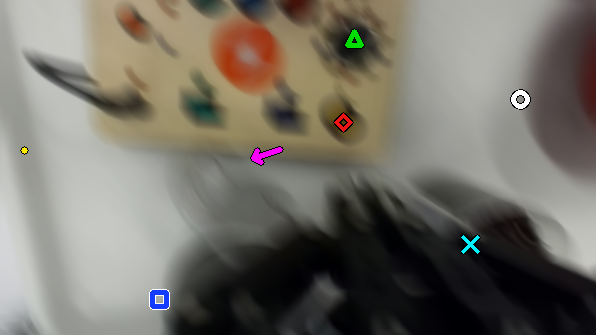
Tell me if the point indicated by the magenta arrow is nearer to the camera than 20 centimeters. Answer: No
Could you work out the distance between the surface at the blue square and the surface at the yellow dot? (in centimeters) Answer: They're about 15.4 centimeters apart.
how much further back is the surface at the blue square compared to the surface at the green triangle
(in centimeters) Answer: It's 9.0 centimeters farther away.
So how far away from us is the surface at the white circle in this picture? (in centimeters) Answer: It's about 25.5 centimeters away.
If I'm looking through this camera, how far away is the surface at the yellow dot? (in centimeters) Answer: Somewhere near 24.6 centimeters.
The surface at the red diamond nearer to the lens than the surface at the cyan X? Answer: No
